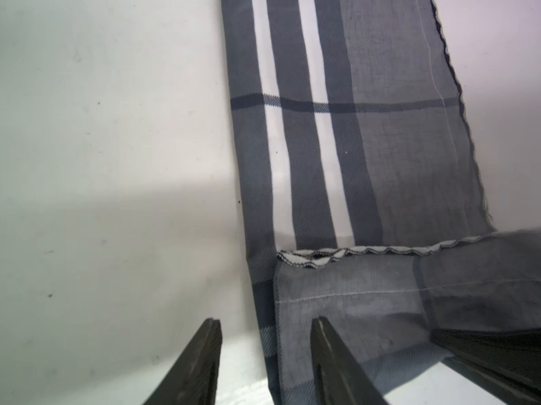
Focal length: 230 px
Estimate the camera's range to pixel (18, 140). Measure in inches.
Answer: It's about 4.9 in away.
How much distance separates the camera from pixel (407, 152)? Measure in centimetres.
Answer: Pixel (407, 152) sits about 18.6 cm away.
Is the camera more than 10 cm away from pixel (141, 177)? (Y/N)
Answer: Y.
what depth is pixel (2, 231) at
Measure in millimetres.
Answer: Estimated at 117 mm.
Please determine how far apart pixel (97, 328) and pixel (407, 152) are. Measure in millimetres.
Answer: The distance is about 237 mm.
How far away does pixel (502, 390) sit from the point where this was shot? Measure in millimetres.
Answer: Looks like 123 mm.
